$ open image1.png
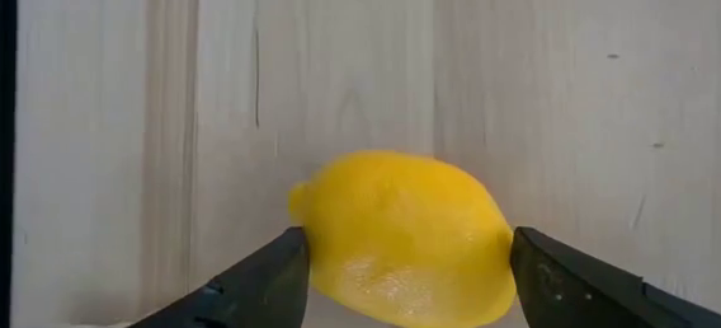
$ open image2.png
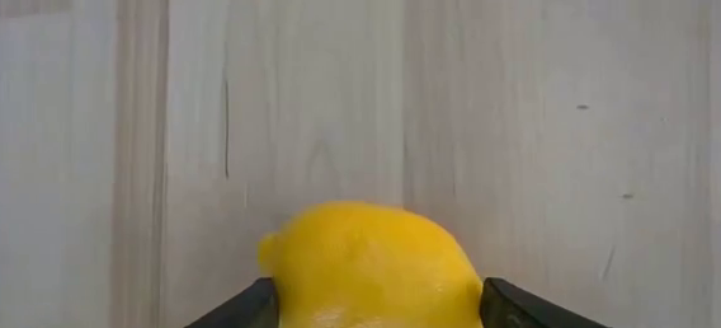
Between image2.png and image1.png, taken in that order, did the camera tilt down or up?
Down
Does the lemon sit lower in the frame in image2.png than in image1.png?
Yes
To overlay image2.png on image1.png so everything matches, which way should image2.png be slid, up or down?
Up
